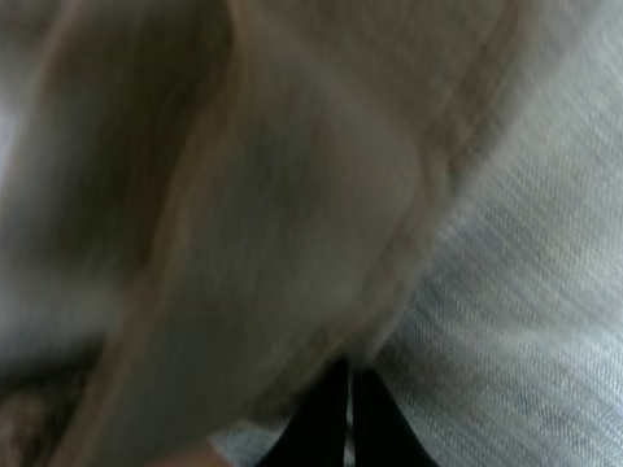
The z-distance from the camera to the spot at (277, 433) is one hundred millimetres.
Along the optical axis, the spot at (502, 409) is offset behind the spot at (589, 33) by twenty-three millimetres.
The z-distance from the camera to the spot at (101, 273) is ninety-seven millimetres.
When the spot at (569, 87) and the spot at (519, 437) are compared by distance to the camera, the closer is the spot at (569, 87).
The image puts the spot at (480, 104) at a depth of seventy-seven millimetres.
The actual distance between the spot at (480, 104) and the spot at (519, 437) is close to seventy-seven millimetres.
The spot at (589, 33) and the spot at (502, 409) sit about eighty millimetres from each other.
